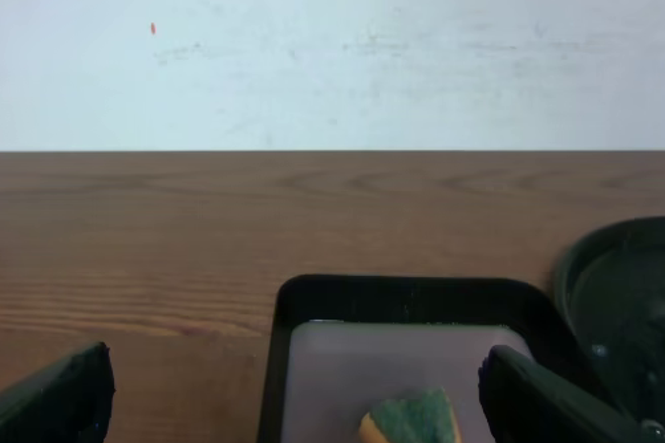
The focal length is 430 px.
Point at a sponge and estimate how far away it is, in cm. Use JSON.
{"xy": [408, 425], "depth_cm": 22.0}
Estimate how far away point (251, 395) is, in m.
0.273
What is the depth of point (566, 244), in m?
0.412
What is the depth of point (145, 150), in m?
0.620
